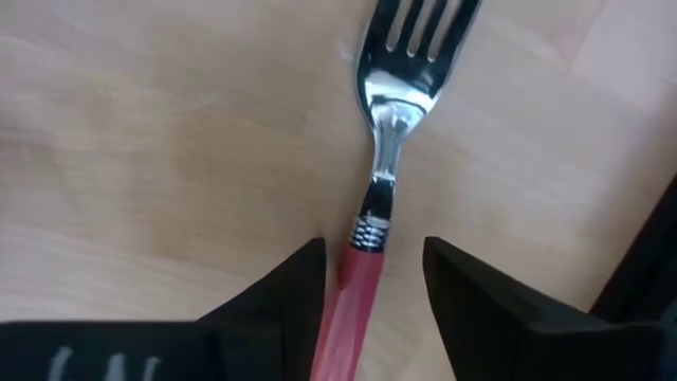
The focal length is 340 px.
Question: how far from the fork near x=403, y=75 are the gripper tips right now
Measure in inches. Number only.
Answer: 2.1

